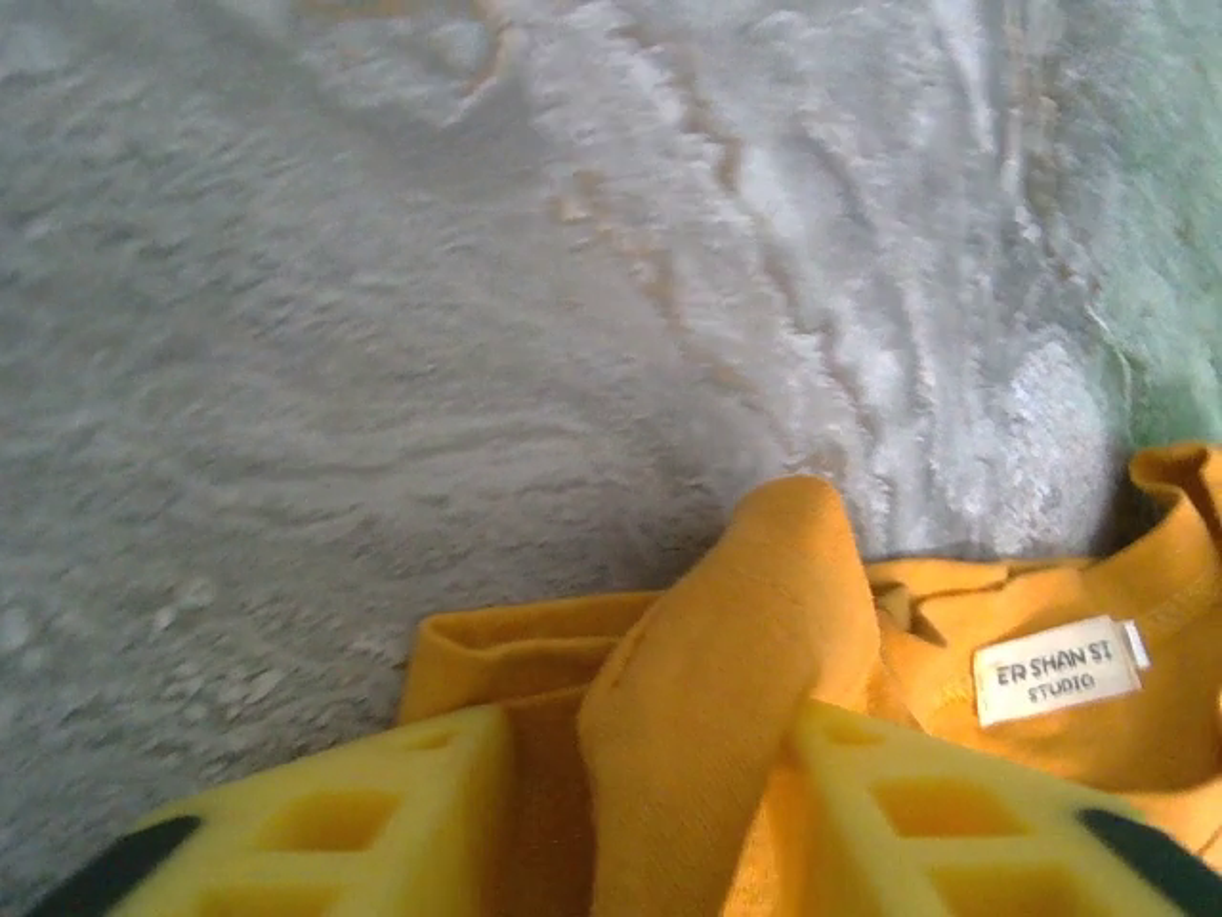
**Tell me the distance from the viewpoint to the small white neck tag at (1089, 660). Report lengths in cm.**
16.1

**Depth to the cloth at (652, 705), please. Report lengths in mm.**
82

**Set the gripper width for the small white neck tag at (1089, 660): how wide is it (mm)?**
16

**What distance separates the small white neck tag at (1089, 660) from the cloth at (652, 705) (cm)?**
12.8

